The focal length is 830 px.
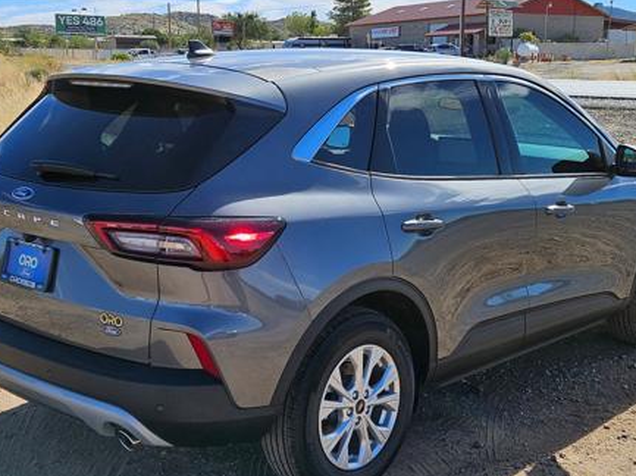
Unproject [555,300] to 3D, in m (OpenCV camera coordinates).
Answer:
(1.21, 0.32, 4.22)

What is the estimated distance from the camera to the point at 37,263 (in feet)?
10.2

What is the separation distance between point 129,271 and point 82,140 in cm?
67

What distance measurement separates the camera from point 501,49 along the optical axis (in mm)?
65833

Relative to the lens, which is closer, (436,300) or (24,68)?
(436,300)

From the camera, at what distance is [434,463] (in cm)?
373

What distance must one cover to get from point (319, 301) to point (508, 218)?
125 cm

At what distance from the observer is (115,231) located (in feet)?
9.32

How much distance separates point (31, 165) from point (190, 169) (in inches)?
30.2

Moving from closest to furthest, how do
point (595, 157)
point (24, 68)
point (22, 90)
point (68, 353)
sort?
point (68, 353), point (595, 157), point (22, 90), point (24, 68)

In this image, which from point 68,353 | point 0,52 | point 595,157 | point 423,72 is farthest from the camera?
point 0,52

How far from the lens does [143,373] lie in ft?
9.44

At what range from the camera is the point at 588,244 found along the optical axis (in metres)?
4.37

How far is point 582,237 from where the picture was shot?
4324mm

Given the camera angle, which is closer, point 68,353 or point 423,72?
point 68,353

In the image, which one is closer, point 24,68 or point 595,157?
point 595,157

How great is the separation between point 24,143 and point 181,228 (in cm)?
106

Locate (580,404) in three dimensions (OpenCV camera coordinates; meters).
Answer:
(1.39, 0.88, 4.37)

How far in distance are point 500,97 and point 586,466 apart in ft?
5.86

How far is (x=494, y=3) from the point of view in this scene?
63205 millimetres

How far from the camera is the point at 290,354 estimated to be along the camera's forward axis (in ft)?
9.76

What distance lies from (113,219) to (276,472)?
119cm

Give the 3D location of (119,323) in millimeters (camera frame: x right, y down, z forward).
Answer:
(-687, 298, 2893)
